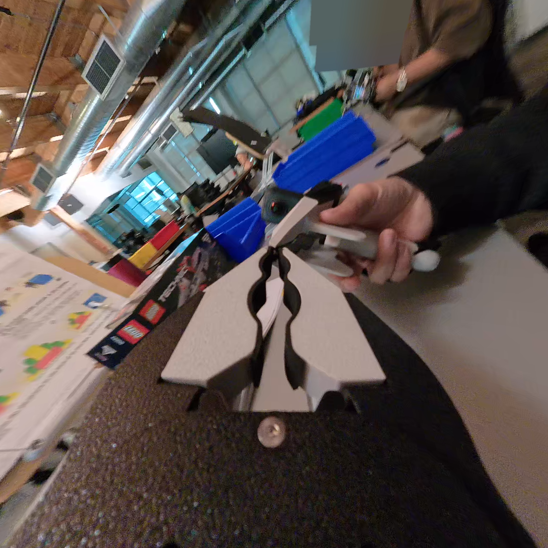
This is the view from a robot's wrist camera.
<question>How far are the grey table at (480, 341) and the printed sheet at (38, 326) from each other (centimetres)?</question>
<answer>The distance is about 57.9 cm.</answer>
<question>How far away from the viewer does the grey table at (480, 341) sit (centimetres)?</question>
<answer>That's 17.6 cm.</answer>
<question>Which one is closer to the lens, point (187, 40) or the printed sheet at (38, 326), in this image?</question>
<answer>Pretty sure it's the printed sheet at (38, 326).</answer>
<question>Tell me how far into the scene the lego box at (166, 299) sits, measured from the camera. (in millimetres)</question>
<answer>Depth: 382 mm.</answer>
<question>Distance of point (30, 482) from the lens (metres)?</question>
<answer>That's 1.462 m.</answer>
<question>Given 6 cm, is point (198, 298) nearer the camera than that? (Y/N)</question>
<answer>N</answer>
